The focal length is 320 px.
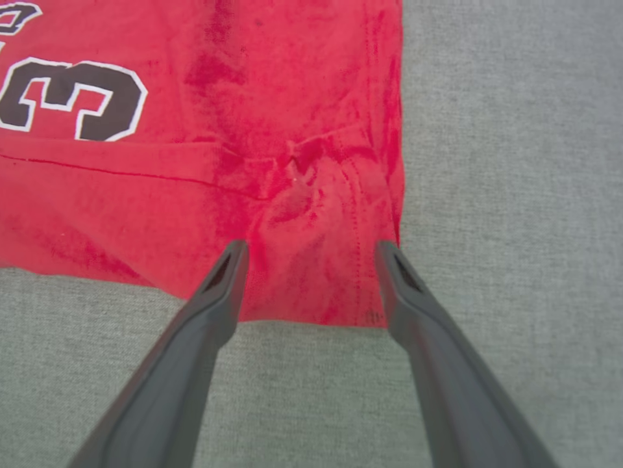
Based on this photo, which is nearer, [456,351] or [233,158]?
[456,351]

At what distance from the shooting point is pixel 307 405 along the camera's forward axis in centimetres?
13.4

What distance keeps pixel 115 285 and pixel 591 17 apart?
29.6 cm

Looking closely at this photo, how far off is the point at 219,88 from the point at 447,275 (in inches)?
5.34

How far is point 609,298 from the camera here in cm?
14.1

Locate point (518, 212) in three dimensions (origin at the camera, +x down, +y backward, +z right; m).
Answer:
(-0.010, -0.147, 0.095)

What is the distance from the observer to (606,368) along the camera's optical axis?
137 millimetres

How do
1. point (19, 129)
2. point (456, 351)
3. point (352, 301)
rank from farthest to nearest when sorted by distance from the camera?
point (19, 129), point (352, 301), point (456, 351)

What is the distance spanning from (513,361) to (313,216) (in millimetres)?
107

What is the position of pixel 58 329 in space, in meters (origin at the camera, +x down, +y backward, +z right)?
(0.043, -0.139, -0.115)

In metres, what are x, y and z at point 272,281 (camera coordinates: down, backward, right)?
(0.019, -0.125, -0.016)

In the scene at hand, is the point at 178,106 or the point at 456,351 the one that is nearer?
the point at 456,351

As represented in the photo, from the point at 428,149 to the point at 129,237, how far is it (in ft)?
0.46

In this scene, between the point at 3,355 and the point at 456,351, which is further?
the point at 3,355

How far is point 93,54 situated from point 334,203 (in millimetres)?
155

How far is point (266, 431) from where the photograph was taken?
0.13m

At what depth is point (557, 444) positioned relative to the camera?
13.3 cm

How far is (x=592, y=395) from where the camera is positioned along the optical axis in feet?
0.44

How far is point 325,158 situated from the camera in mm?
140

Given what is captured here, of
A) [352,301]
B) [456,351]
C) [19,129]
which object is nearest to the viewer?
[456,351]

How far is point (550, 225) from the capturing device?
14.6 cm

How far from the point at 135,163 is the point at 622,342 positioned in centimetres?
22.9

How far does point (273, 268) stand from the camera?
125 mm
